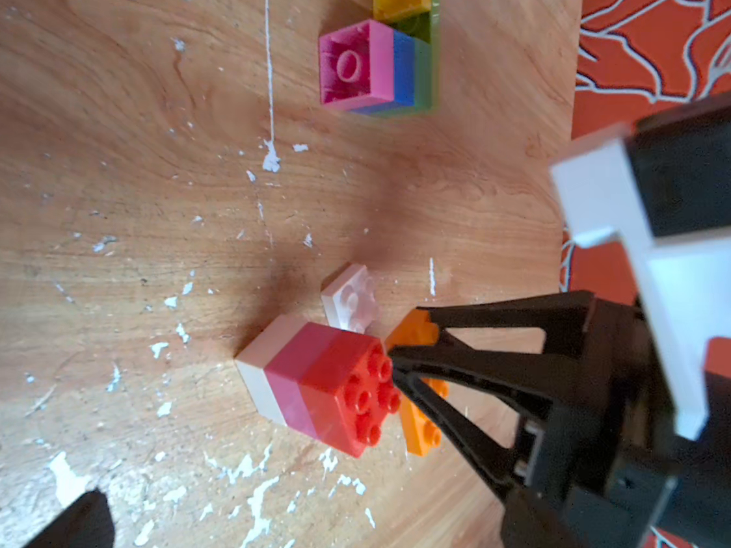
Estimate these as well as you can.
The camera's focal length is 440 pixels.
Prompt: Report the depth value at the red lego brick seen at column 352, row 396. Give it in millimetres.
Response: 155 millimetres.

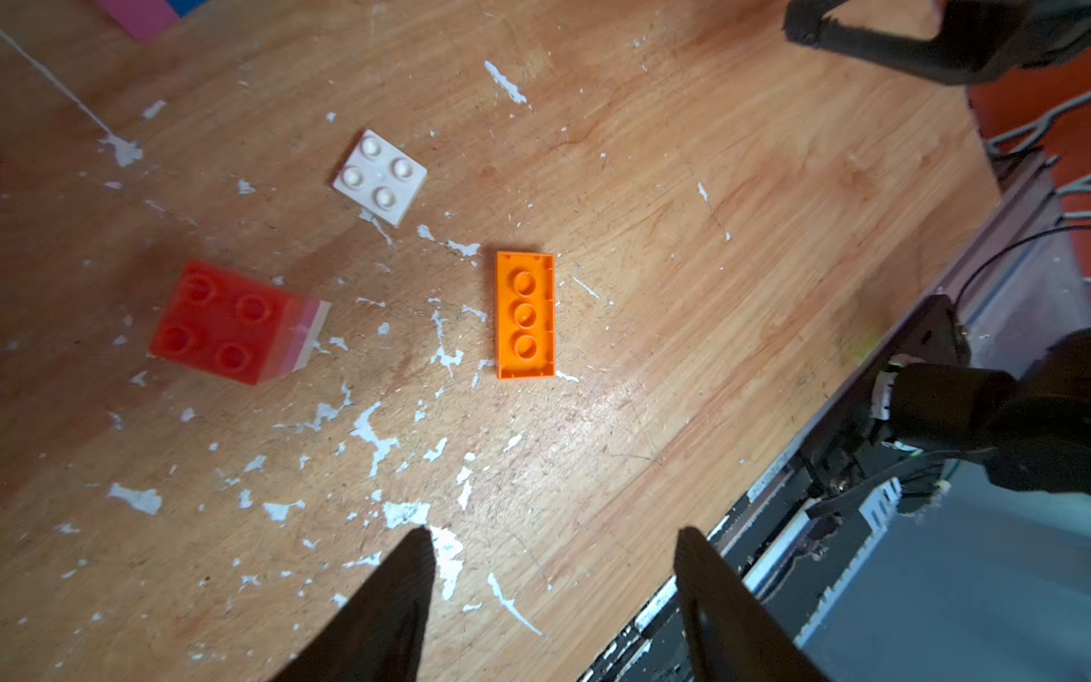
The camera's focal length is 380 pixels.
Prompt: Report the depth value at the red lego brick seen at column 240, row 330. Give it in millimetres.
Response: 128 millimetres.

